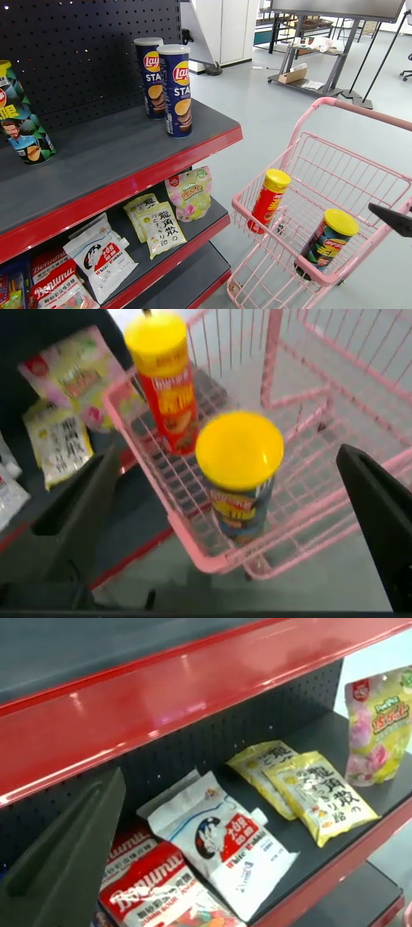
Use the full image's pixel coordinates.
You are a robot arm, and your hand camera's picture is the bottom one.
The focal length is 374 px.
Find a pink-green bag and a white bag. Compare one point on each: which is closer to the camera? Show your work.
Pink-green bag: at (388, 723), depth ≈ 64.4 cm
White bag: at (220, 845), depth ≈ 56.0 cm
Depths: 56.0 < 64.4
Closer: white bag
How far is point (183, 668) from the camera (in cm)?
20.7
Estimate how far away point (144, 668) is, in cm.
19.5
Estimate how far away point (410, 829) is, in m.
1.160
